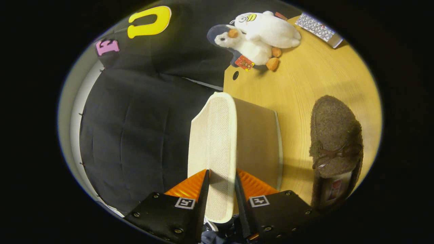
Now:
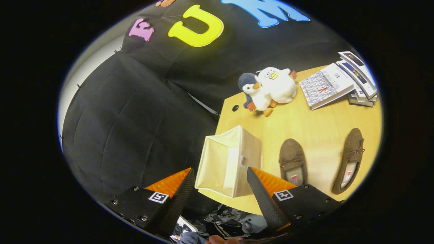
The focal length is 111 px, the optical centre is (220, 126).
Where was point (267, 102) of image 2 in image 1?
[264, 50]
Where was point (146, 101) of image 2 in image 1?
[146, 101]
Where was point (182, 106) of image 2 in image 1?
[184, 93]
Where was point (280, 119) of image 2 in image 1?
[295, 70]
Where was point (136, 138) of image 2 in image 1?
[146, 140]
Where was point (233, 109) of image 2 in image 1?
[234, 78]
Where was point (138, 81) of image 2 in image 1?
[131, 86]
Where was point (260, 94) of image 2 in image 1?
[247, 43]
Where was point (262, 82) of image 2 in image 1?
[243, 29]
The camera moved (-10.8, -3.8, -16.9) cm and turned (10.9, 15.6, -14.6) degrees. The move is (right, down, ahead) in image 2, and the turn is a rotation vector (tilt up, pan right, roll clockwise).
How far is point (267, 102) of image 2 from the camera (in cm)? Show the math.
In image 1: (264, 50)
Lens distortion: too large to triangulate
Depth: about 46.2 cm
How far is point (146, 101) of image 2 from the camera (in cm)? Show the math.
In image 1: (146, 101)
Lens distortion: too large to triangulate
Depth: about 78.1 cm
